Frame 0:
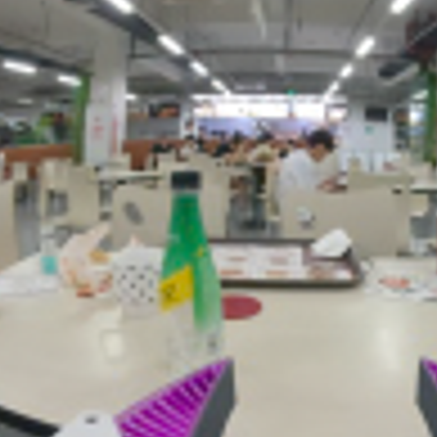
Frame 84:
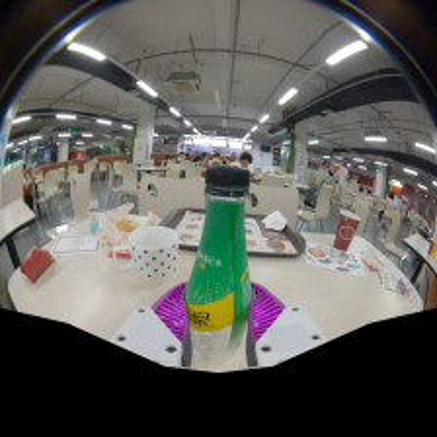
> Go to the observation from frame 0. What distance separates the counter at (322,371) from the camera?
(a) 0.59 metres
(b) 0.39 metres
b
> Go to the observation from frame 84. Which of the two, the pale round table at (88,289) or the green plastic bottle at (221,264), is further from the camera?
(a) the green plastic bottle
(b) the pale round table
b
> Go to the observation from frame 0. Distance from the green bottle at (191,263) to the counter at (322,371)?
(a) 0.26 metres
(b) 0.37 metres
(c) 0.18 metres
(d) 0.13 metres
c
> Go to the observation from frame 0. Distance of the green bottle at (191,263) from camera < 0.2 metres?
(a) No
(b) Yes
a
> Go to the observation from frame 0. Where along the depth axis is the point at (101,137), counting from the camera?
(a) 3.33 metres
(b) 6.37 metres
b
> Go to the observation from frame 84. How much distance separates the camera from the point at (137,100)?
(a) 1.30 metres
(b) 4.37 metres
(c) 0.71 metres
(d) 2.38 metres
b
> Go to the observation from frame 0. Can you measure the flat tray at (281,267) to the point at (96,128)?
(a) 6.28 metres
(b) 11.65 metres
a
